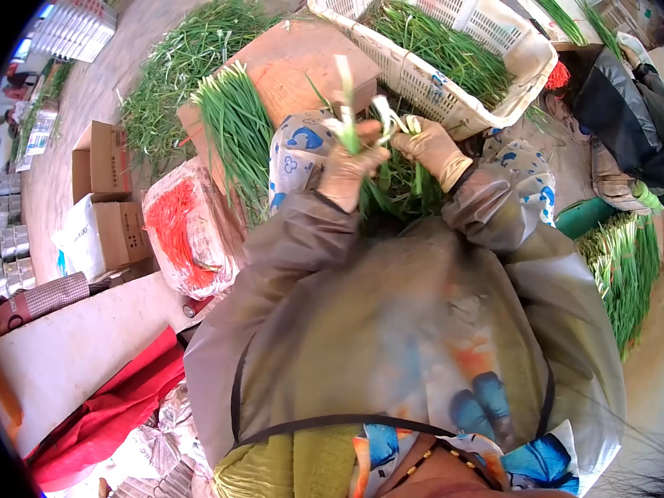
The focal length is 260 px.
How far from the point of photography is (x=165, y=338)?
0.747 m

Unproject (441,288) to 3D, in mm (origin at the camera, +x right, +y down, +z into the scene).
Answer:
(114, 41, 247)

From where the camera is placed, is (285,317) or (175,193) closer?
(285,317)

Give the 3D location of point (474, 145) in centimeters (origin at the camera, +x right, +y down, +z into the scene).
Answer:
(48.0, -35.9, 71.9)

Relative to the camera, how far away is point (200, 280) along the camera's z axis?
821mm

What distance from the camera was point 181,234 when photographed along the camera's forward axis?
31.27 inches

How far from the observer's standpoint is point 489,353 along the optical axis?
17.7cm

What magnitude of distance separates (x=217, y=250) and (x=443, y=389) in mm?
800

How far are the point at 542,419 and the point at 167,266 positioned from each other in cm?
109.5

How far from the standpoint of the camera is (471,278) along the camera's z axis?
0.919ft

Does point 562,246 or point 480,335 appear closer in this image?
point 480,335

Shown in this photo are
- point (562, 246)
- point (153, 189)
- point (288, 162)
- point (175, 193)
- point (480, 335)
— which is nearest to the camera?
point (480, 335)

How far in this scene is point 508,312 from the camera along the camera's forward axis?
0.198m

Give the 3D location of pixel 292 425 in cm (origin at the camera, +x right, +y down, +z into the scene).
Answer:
(-3.1, 12.6, 14.9)

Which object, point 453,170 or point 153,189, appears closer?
point 453,170

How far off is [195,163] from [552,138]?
4.687ft

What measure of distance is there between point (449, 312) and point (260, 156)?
1.734 feet

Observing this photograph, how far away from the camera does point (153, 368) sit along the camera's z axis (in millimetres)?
626

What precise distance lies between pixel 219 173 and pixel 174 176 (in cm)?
37.5

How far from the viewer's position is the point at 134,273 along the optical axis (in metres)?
1.069

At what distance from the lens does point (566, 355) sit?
0.439 feet

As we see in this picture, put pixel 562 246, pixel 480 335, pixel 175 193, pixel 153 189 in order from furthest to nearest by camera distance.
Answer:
1. pixel 153 189
2. pixel 175 193
3. pixel 562 246
4. pixel 480 335

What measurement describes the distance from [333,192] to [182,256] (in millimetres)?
708
